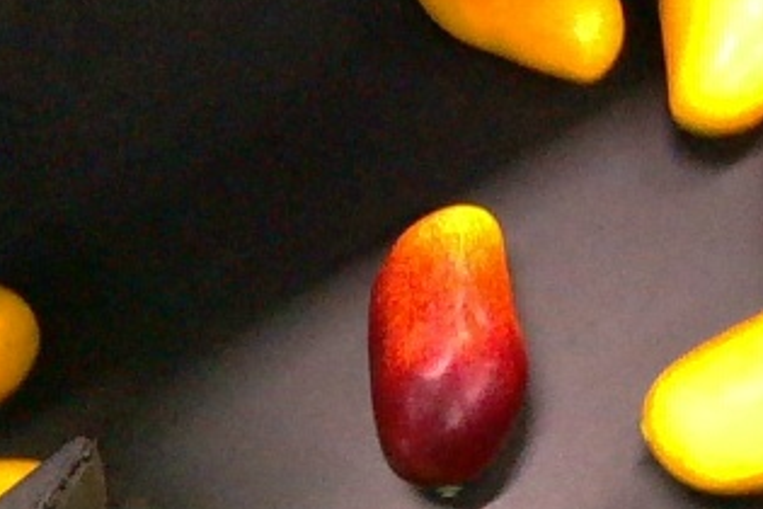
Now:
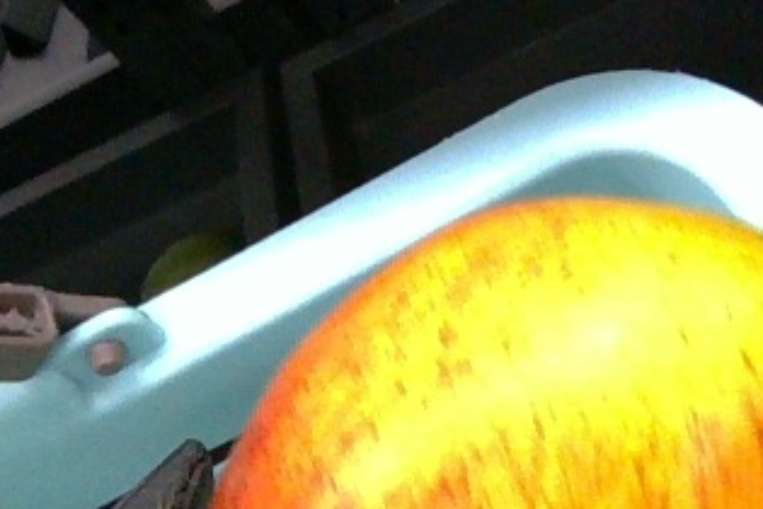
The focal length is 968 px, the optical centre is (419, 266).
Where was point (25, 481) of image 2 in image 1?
out of view
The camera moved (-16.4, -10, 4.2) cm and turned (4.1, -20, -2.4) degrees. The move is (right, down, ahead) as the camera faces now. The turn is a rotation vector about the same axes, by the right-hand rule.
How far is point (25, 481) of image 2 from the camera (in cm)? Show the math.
Match in image 1: out of view, so can't triangulate
Depth by eye ≈ 17.5 cm
